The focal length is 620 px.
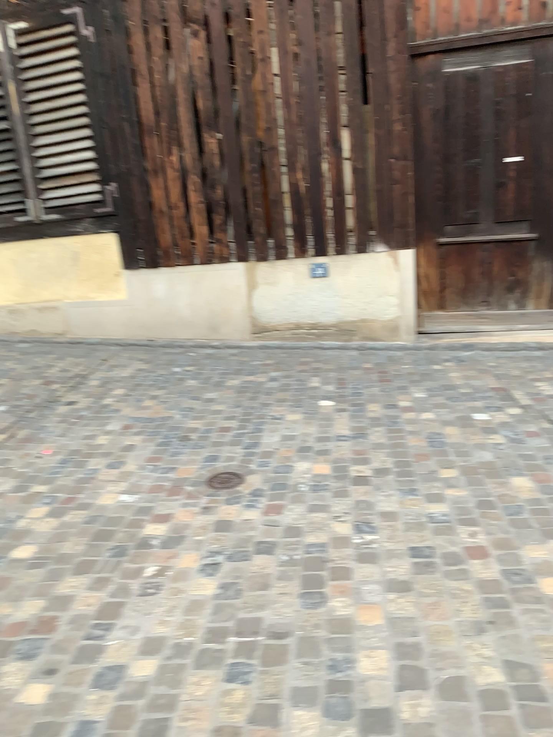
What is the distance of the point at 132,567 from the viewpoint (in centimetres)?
239

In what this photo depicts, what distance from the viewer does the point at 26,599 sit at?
227cm

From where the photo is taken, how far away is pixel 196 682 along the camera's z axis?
5.91 feet

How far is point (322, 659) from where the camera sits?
1.84m

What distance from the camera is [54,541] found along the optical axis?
8.61 feet

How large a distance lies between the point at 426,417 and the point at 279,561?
5.21ft

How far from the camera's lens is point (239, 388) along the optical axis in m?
4.36

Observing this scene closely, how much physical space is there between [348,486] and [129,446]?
1.35m

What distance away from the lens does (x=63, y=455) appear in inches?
136

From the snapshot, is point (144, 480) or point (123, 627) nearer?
point (123, 627)

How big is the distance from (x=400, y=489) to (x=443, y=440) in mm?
596

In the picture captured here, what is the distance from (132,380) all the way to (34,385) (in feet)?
2.39

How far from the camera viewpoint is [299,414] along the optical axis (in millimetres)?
3811

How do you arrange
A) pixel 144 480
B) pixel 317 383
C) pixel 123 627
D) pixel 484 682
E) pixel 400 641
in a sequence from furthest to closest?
pixel 317 383, pixel 144 480, pixel 123 627, pixel 400 641, pixel 484 682

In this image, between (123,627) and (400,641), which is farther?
(123,627)

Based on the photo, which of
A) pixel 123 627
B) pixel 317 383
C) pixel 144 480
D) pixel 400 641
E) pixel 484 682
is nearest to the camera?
pixel 484 682

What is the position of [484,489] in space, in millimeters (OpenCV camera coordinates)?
(911, 544, 2717)

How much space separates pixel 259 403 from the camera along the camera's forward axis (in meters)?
4.06

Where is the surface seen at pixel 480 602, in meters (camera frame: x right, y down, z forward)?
(0.67, 0.77, 2.02)

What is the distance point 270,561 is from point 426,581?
0.58 meters

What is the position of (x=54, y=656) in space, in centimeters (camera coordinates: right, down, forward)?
(-71, 93, 197)

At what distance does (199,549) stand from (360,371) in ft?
7.89
